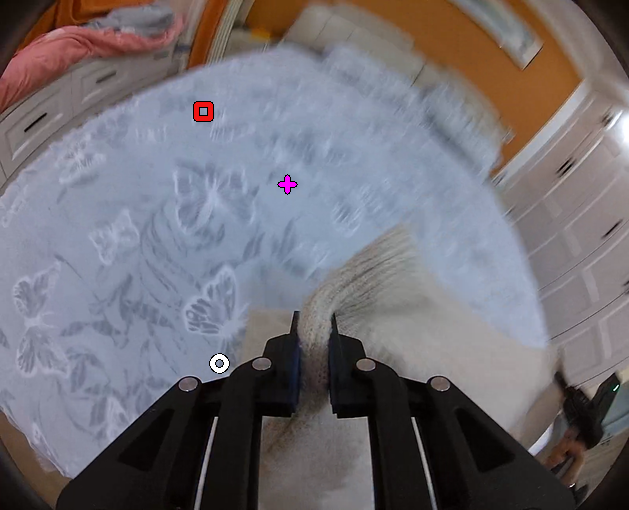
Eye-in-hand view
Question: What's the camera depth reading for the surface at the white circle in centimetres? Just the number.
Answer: 20.8

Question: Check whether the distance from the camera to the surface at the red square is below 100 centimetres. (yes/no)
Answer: yes

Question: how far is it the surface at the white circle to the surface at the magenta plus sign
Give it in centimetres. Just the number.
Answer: 28.4

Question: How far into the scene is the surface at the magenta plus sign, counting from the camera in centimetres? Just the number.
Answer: 37.9

